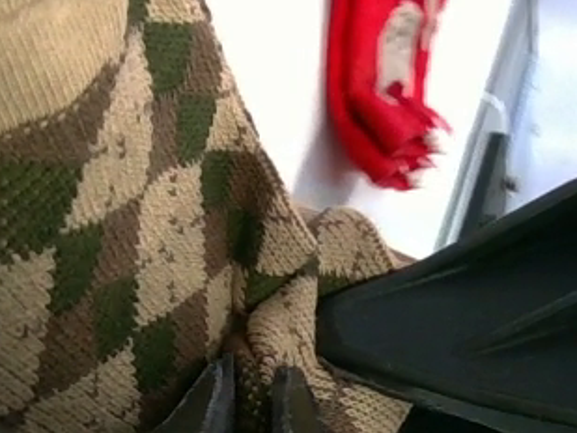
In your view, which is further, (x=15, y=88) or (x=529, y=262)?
(x=529, y=262)

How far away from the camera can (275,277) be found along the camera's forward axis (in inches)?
6.06

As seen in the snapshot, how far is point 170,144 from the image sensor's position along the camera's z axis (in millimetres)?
125

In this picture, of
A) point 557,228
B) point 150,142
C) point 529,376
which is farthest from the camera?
point 557,228

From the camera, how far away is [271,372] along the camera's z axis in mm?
143

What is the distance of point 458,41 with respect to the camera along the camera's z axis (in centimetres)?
38.0

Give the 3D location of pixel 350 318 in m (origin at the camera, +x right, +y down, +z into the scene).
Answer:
(0.013, 0.022, 0.157)

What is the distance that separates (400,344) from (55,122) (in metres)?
0.089

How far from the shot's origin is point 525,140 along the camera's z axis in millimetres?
645

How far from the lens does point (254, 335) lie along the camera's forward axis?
149mm

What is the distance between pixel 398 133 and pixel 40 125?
15.2 centimetres

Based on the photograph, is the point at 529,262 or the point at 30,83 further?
the point at 529,262

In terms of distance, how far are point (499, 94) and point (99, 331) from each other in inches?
17.36

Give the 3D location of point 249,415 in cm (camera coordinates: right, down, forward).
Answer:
(-0.8, 3.8, 13.8)

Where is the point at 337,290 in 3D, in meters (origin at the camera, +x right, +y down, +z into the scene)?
(0.011, 0.017, 0.164)

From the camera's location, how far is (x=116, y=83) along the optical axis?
0.346ft

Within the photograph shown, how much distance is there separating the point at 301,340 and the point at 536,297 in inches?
1.98

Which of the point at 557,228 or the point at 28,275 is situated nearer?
the point at 28,275

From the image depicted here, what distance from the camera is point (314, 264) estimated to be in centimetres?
15.9

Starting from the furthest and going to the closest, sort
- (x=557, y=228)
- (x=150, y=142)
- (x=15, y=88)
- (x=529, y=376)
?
1. (x=557, y=228)
2. (x=529, y=376)
3. (x=150, y=142)
4. (x=15, y=88)

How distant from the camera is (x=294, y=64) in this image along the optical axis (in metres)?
0.198

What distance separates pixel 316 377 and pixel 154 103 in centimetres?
6.5

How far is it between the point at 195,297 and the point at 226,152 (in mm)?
28
